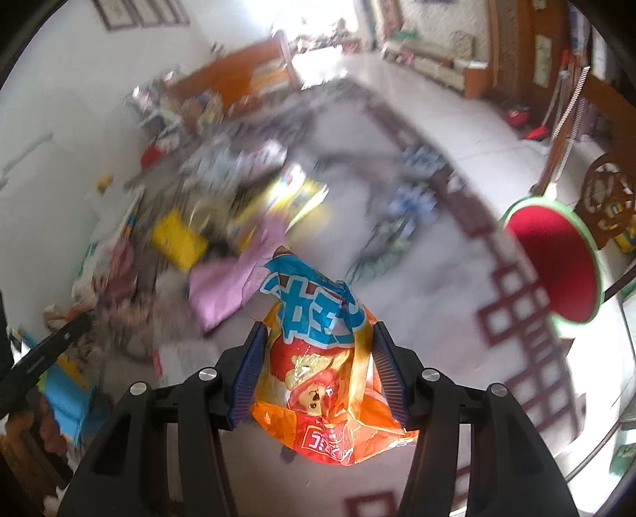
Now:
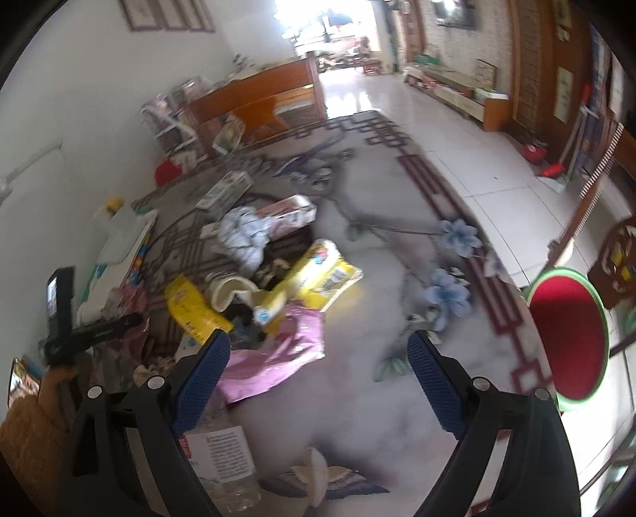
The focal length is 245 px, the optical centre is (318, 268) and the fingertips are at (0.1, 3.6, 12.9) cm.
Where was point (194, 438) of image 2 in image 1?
[165, 349]
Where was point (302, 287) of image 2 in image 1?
[272, 205]
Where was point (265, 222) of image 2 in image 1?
[239, 161]
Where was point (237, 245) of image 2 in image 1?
[213, 181]
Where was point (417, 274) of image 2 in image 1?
[382, 191]
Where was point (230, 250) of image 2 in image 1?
[207, 186]
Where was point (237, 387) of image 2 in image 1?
[211, 301]
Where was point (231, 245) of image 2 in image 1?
[207, 181]
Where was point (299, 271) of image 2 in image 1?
[269, 192]
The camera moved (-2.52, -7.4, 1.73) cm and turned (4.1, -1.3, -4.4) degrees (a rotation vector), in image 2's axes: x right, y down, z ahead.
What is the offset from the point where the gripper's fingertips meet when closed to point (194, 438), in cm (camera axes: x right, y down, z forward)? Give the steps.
Same point in image 1: (165, 349)
Lens distortion: too large to triangulate
Estimated depth ~ 15.4 cm
Right of the camera ~ -10.8 cm
Down from the camera ~ 14.8 cm
From the fingertips = (right, down, depth) - fingertips = (-10.8, 14.8, 15.4) - (0.1, 3.6, 12.9) = (-10.9, 11.2, 2.5) cm
Between the fingers? no
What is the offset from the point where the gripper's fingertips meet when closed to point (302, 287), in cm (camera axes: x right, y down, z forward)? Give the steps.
Same point in image 1: (272, 205)
Lens distortion: small
Corrected for the turn = (272, 205) rotated by (-4.1, 1.3, 4.4) degrees = (283, 221)
Shift in y = 221 - 287 = -66 px
Pixels from centre = 221 - 268 = -47 px
Depth = (focal length * move down - pixels from centre * move ahead) / shift = (245 * (-7.4) - (-47) * 1.73) / (-66) = (-1813 - (-81.31)) / (-66) = -1731.69 / (-66) = 26.2 cm
Right of the camera = (x - centre x) * depth / focal length = (302 - 318) * 26.2 / 245 = -1.7 cm
Down from the camera = (y - centre y) * depth / focal length = (287 - 268) * 26.2 / 245 = 2.0 cm
From the fingertips = (right, down, depth) - fingertips = (-1.7, 2.0, 26.2) - (0.1, 3.6, 12.9) = (-1.8, -1.6, 13.3) cm
Between the fingers? no
